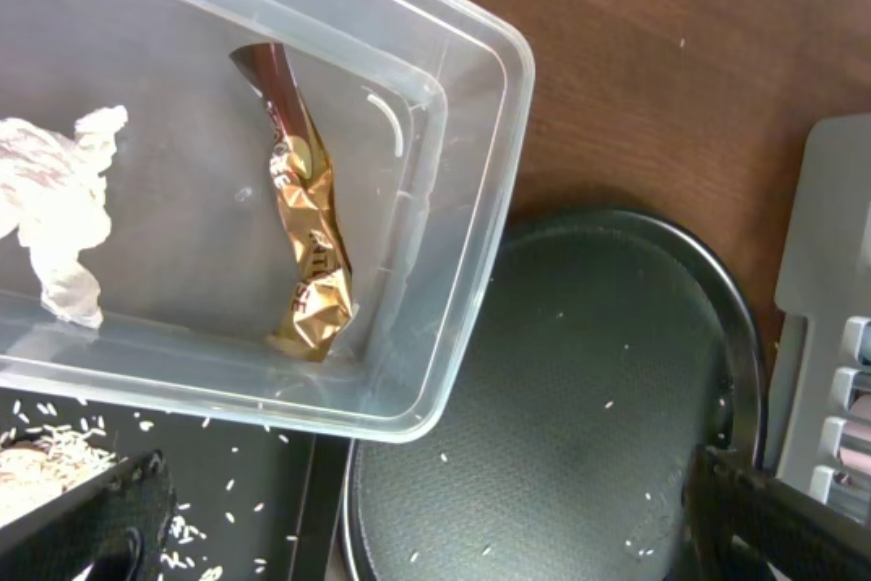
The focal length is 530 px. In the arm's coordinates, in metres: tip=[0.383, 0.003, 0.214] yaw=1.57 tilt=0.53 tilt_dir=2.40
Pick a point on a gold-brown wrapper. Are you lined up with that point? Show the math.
Gold-brown wrapper: at (318, 315)
Where the gripper would land: (292, 325)
Error right in the picture ≈ 0.013 m
Error up in the picture ≈ 0.005 m
Picture right, in the arm's axes = (cos(yaw), sin(yaw)) = (cos(1.57), sin(1.57)) = (0.001, 1.000)
Picture up, in the arm's axes = (-sin(yaw), cos(yaw)) = (-1.000, 0.001)
Move = error right × picture right + error up × picture up = 0.013 × (0.001, 1.000) + 0.005 × (-1.000, 0.001) = (-0.005, 0.013) m
Goal = tip + move = (0.383, 0.003) + (-0.005, 0.013) = (0.378, 0.016) m
Distance to move = √((-0.005)² + 0.013²) = 0.014 m
Lined up (within 0.02 m)? 0.014 < 0.02, so yes
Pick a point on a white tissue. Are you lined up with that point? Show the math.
White tissue: at (18, 180)
Where the gripper would land: (292, 325)
Error right in the picture ≈ -0.111 m
Error up in the picture ≈ 0.067 m
Picture right, in the arm's axes = (cos(yaw), sin(yaw)) = (cos(1.57), sin(1.57)) = (0.001, 1.000)
Picture up, in the arm's axes = (-sin(yaw), cos(yaw)) = (-1.000, 0.001)
Move = error right × picture right + error up × picture up = -0.111 × (0.001, 1.000) + 0.067 × (-1.000, 0.001) = (-0.067, -0.111) m
Goal = tip + move = (0.383, 0.003) + (-0.067, -0.111) = (0.316, -0.108) m
Distance to move = √((-0.067)² + (-0.111)²) = 0.130 m
Lined up (within 0.02 m)? 0.130 ≥ 0.02, so no
